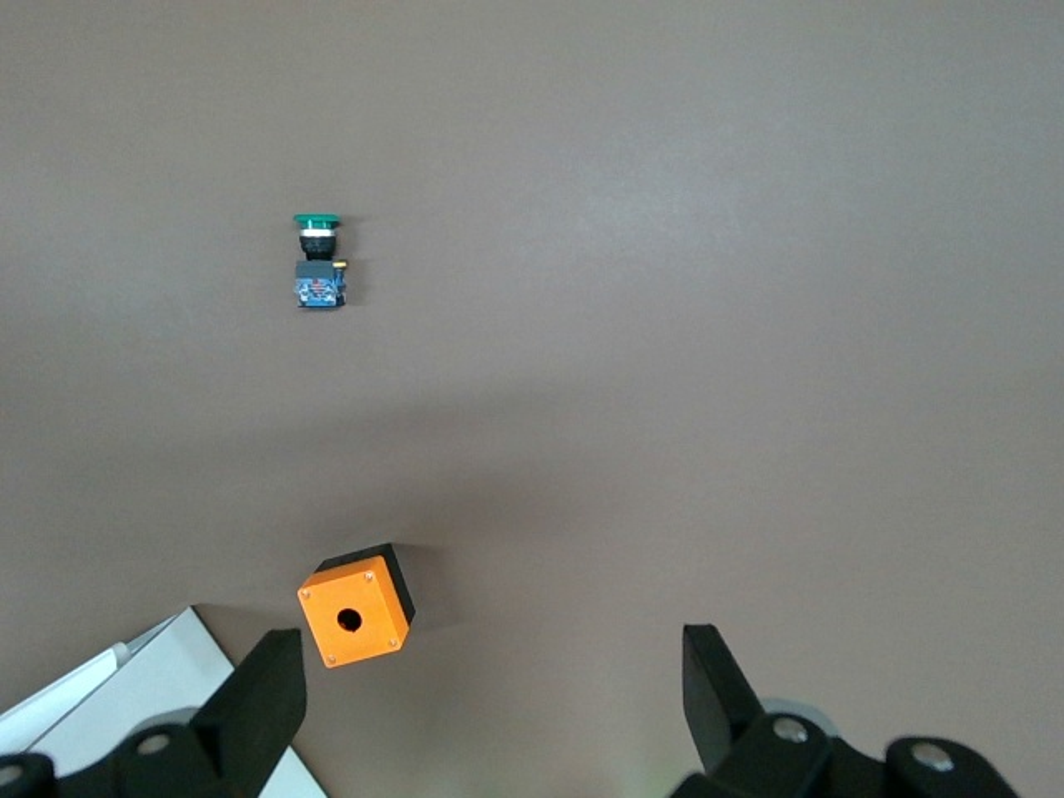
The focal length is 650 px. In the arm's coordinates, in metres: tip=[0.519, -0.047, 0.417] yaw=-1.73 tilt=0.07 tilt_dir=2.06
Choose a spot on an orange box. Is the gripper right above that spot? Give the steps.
Orange box: at (356, 602)
Where the gripper would land: (545, 393)
Offset right in the picture ≈ -0.163 m
Offset up in the picture ≈ -0.175 m
Picture right, in the arm's axes = (cos(yaw), sin(yaw)) = (cos(-1.73), sin(-1.73)) = (-0.159, -0.987)
Picture up, in the arm's axes = (-sin(yaw), cos(yaw)) = (0.987, -0.159)
Move = offset right × picture right + offset up × picture up = -0.163 × (-0.159, -0.987) + (-0.175) × (0.987, -0.159) = (-0.147, 0.189) m
Goal = tip + move = (0.519, -0.047) + (-0.147, 0.189) = (0.372, 0.142) m
Distance to move = √((-0.147)² + 0.189²) = 0.239 m
Lined up (within 0.02 m)? 0.239 ≥ 0.02, so no
